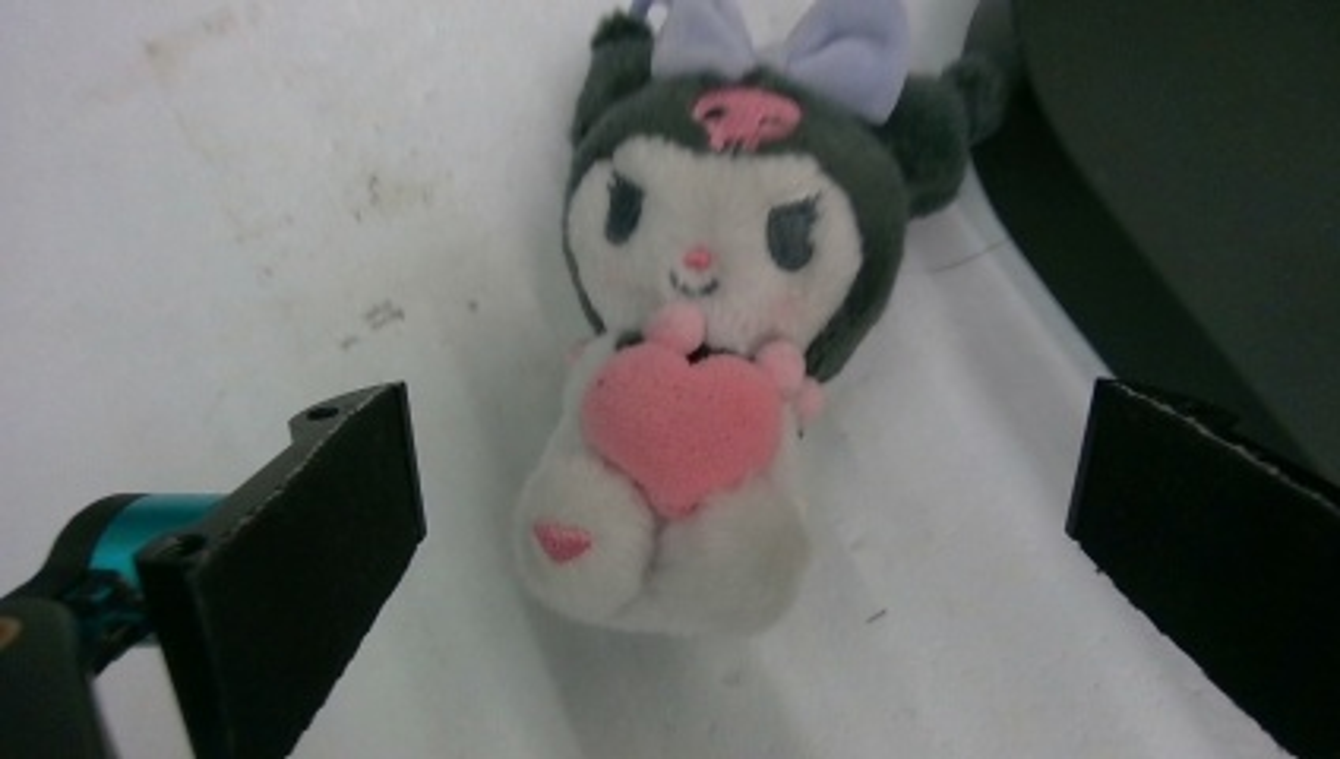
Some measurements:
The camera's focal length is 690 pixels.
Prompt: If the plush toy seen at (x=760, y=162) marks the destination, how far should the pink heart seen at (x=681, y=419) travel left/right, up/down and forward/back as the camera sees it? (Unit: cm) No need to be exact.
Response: right by 1 cm, then up by 4 cm, then forward by 1 cm

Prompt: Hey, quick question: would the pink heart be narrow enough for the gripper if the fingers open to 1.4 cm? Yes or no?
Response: no

